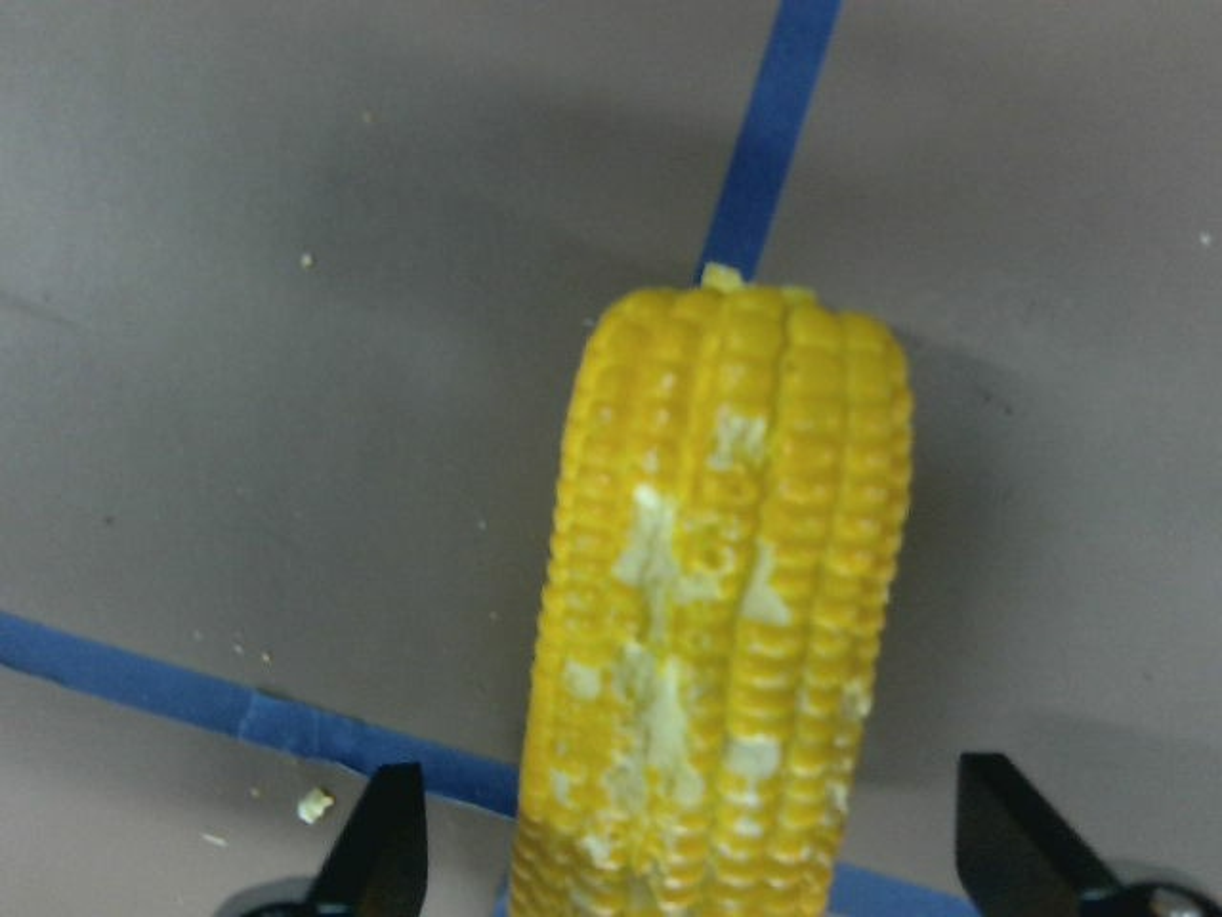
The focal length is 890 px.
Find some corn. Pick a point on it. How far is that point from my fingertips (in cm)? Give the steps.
Where the fingertips would meet: at (684, 779), depth ≈ 16.0 cm
Corn: at (718, 631), depth ≈ 11.3 cm
Forward = object depth − fingertip depth = 11.3 − 16.0 = -4.7 cm
Right of the fingertips ≈ 0.1 cm
Down from the fingertips ≈ -3.6 cm
Total distance = √(forward² + right² + down²) = √((-4.7)² + 0.1² + (-3.6)²) = 5.9 cm
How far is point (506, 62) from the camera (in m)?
0.152
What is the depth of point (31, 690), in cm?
16.2
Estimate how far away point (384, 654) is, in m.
0.162
